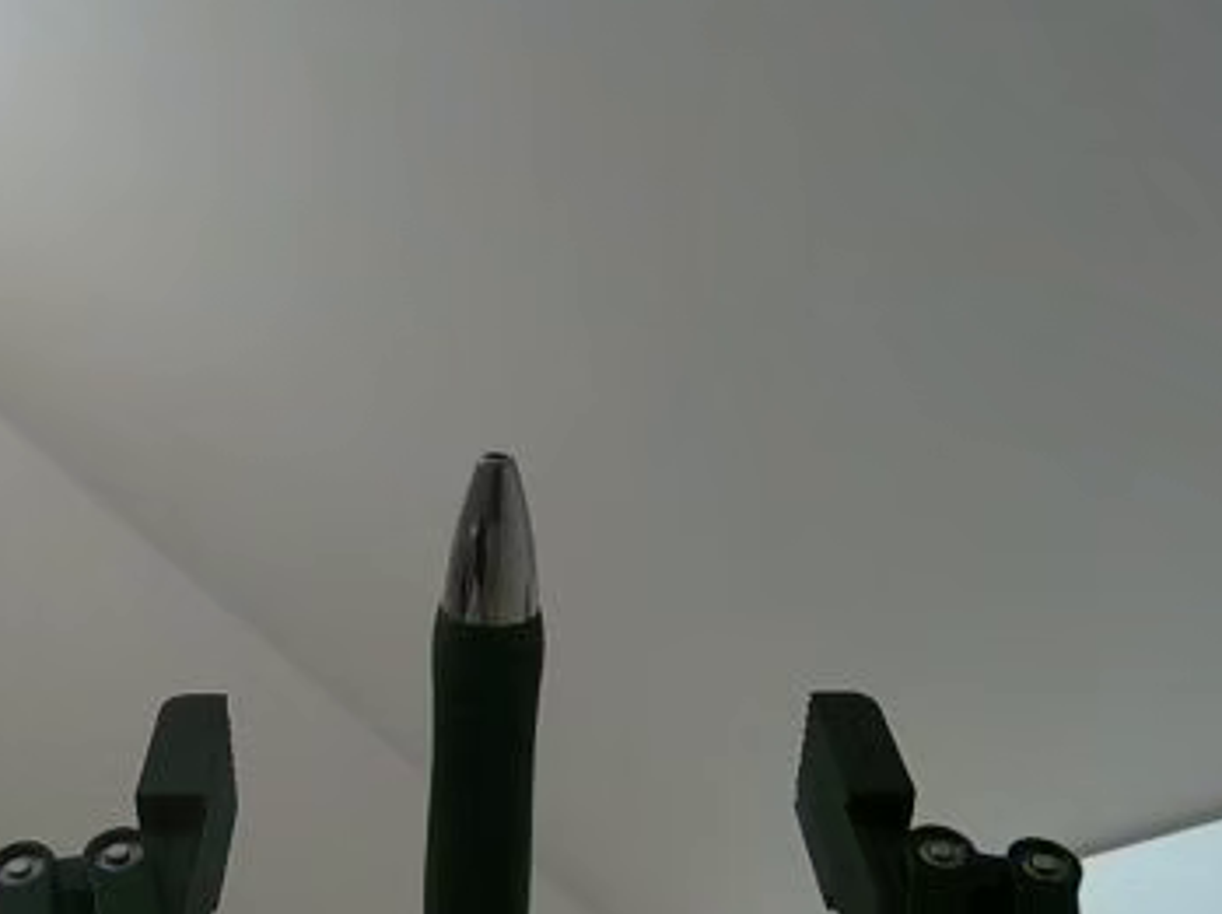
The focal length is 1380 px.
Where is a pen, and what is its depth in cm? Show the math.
Pixel: (491, 726)
Opposite edges: (433, 719), (538, 723)
Size in pixels = √((538 − 433)² + (723 − 719)²) = 105 px
Physical size ≈ 1.1 cm
Distance = focal length × physical size ÷ size in pixels = 1380 × 1.1 ÷ 105 = 14.5 cm
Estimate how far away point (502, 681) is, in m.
0.135
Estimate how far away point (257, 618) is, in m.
0.898
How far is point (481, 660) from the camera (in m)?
0.134
